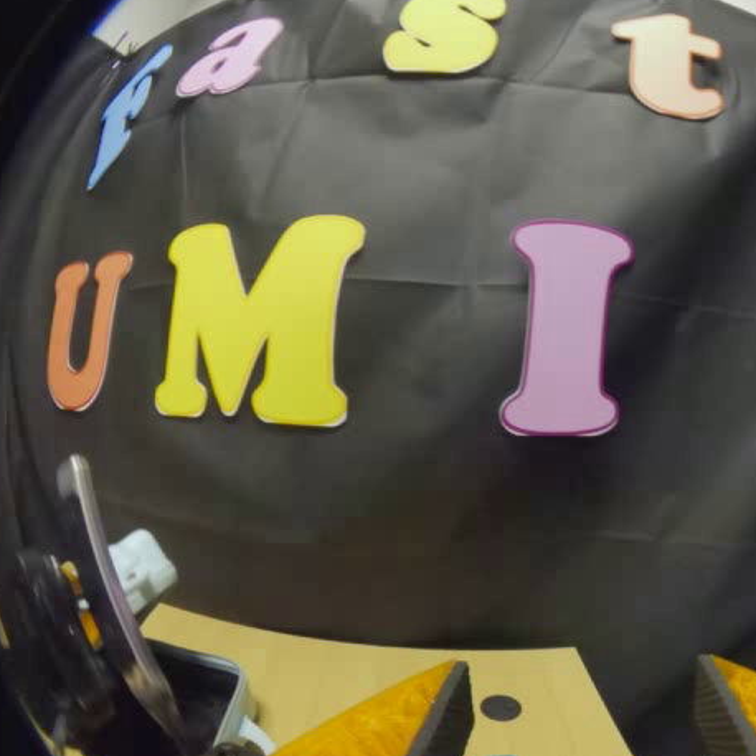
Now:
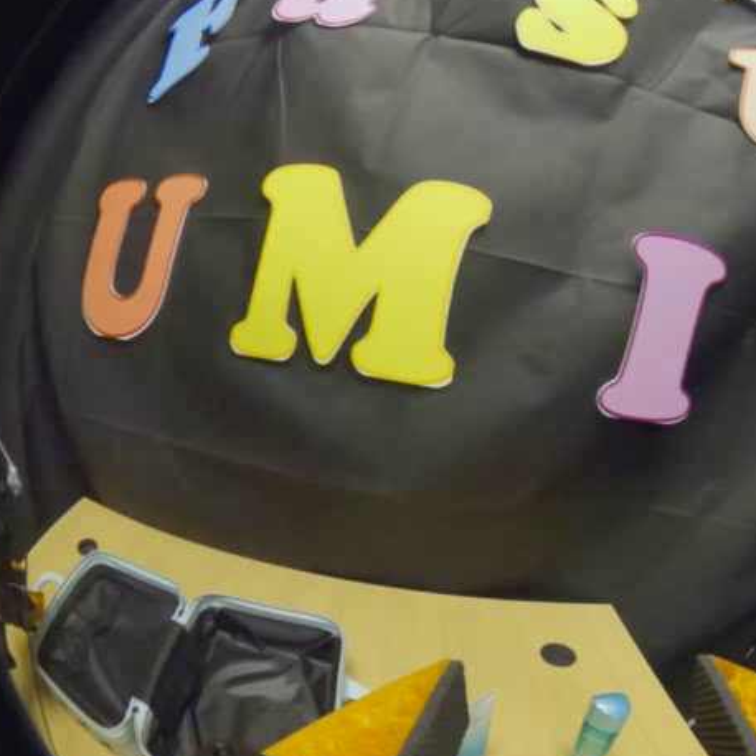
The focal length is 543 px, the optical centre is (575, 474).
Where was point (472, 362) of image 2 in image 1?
[366, 394]
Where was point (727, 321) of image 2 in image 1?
[647, 307]
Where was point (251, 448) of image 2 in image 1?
[178, 504]
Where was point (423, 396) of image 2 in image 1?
[324, 437]
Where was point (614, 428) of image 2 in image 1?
[533, 447]
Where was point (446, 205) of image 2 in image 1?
[321, 238]
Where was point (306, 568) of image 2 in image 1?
[250, 624]
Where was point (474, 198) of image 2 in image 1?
[347, 226]
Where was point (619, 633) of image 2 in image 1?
[579, 678]
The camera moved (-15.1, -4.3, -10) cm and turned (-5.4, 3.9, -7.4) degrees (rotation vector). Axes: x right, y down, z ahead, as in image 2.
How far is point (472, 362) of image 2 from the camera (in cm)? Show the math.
In image 1: (366, 394)
Lens distortion: too large to triangulate
Depth ~ 74.2 cm
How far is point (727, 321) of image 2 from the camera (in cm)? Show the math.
In image 1: (647, 307)
Lens distortion: too large to triangulate
Depth ~ 81.8 cm
